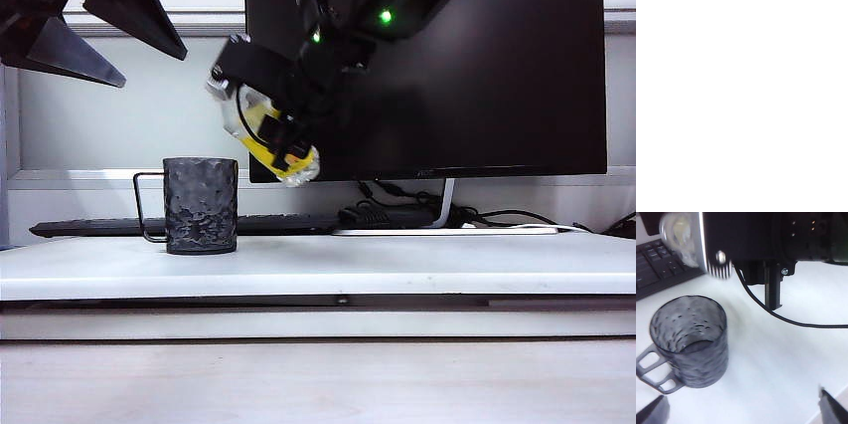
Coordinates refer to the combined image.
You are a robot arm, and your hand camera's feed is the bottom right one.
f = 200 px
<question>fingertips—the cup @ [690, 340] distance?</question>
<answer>roughly 22.3 cm</answer>
